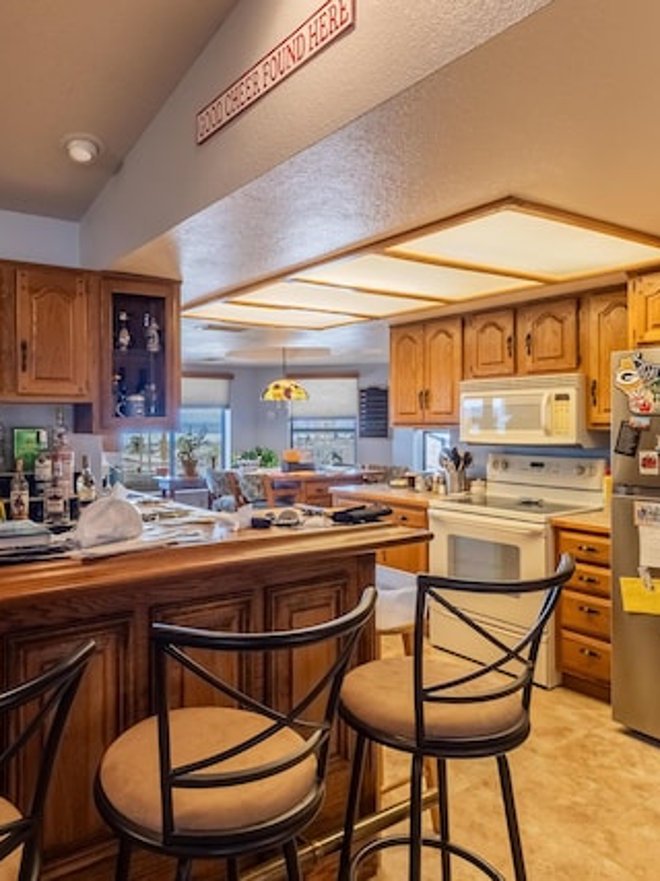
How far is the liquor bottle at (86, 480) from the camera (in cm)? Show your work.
Endpoints: (83, 454), (88, 504)
Physical size ≈ 24.9 cm
Size in pixels = √((88 − 83)² + (504 − 454)²) = 50 px
Focal length ≈ 620 px
Depth = focal length × physical size / size in pixels = 620 × 24.9 / 50 = 308.8 cm
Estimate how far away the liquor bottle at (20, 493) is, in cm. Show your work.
Endpoints: (19, 459), (18, 520)
Physical size ≈ 28.2 cm
Size in pixels = √((19 − 18)² + (520 − 459)²) = 61 px
Depth = focal length × physical size / size in pixels = 620 × 28.2 / 61 = 286.6 cm
